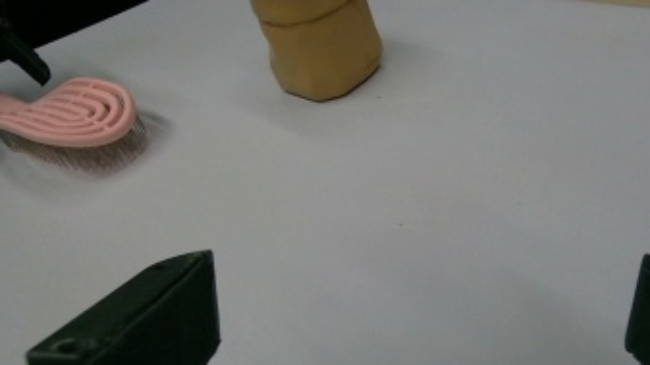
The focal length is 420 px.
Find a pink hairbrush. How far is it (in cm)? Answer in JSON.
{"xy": [80, 128], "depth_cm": 27.9}
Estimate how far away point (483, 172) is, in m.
0.231
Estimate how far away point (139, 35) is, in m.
0.475
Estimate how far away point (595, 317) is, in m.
0.166
